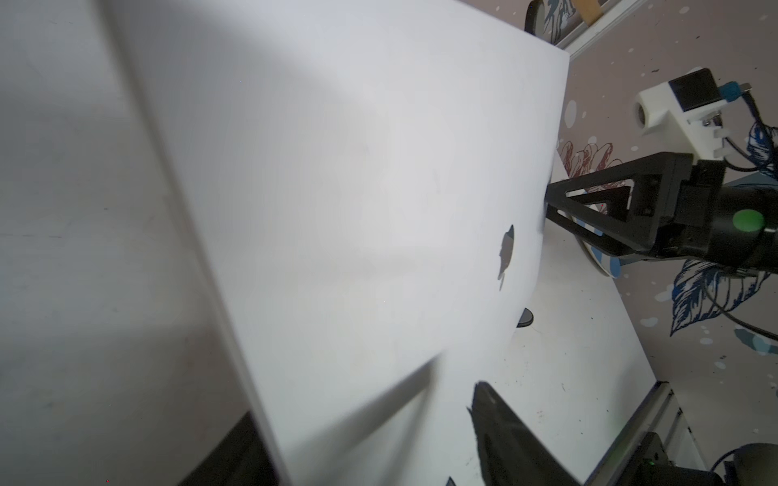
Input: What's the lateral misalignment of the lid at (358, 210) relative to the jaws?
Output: Best guess: 0.6 cm to the left.
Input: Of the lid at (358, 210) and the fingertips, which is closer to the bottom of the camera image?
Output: The fingertips are nearer the bottom of the camera image than the lid at (358, 210).
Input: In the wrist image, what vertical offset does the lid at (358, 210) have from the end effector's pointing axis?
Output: Jog 6.7 cm up.
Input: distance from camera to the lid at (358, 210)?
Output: Around 5.7 cm.
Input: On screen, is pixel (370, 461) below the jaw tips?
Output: Yes.
